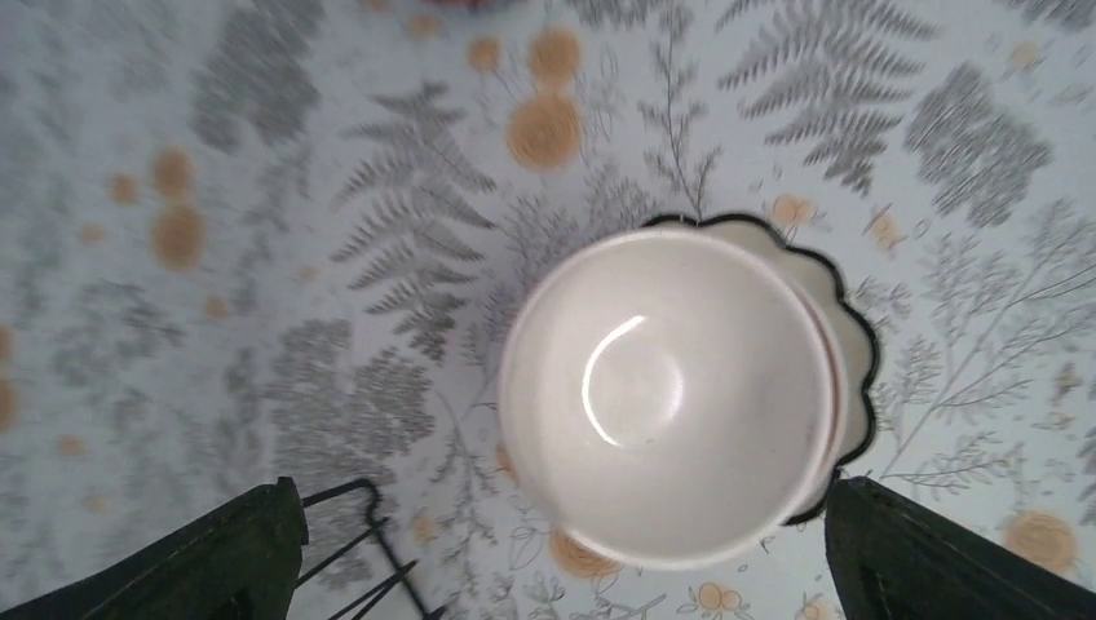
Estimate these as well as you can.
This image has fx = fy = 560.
Quick one: the plain white bowl at pixel (x=667, y=386) wider than 12 inches? Format: JSON
Answer: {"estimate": false}
Should the scallop-edged ceramic bowl at pixel (x=739, y=229) go left or right if it is to be horizontally centred in this photo? Format: JSON
Answer: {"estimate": "left"}
The scallop-edged ceramic bowl at pixel (x=739, y=229) is the goal: which vertical direction on screen gets the plain white bowl at pixel (x=667, y=386) there? Format: JSON
Answer: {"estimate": "up"}
